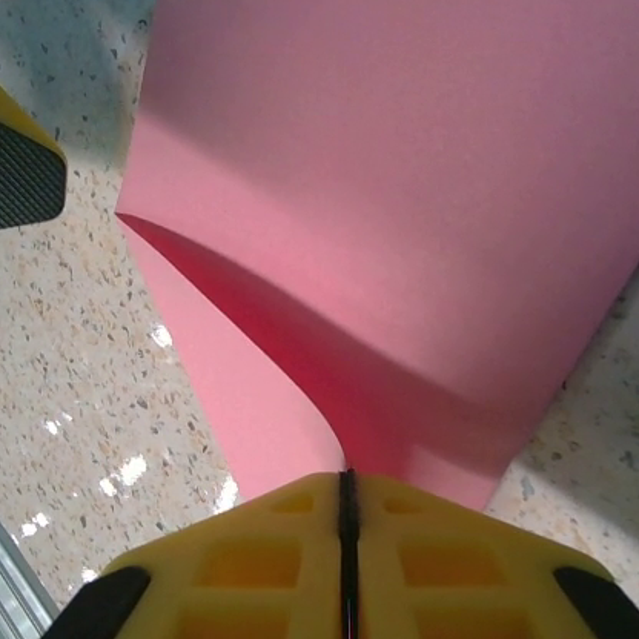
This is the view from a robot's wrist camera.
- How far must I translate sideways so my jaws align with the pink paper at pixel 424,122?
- Right 12 millimetres
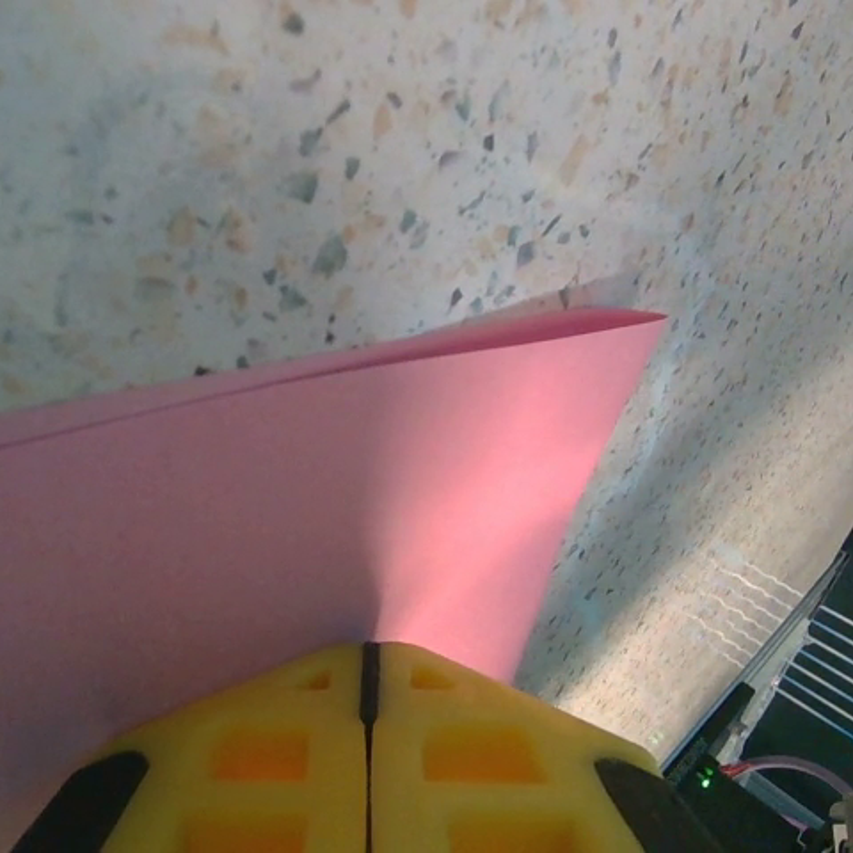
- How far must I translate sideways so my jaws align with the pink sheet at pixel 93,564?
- Left 22 millimetres
